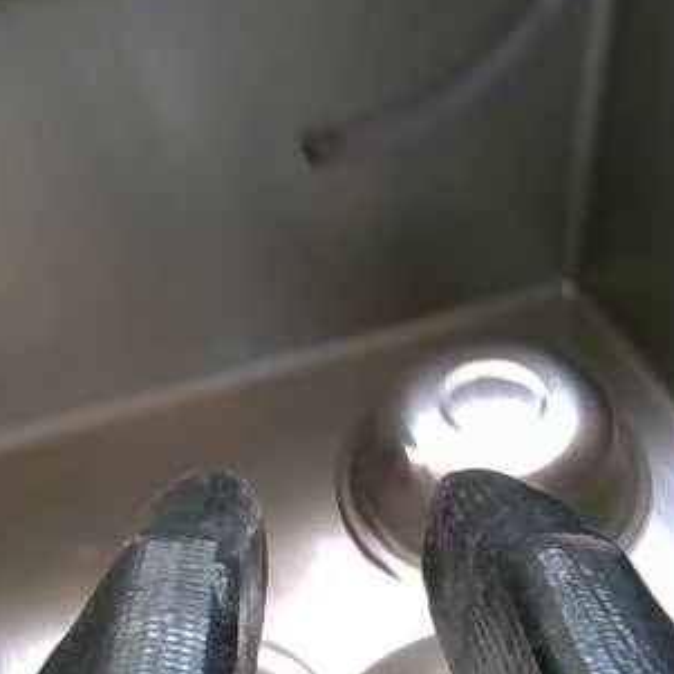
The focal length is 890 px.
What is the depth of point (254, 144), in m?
0.402
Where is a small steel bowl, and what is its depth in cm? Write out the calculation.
Pixel: (511, 410)
Opposite edges: (343, 466), (633, 439)
Size in the image = sqrt((633 - 343)**2 + (466 - 439)**2) = 291 px
True size ~ 13.5 cm
Depth = focal length * true size / size in the image = 890 * 13.5 / 291 = 41.3 cm
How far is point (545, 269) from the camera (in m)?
0.488
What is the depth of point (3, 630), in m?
0.404
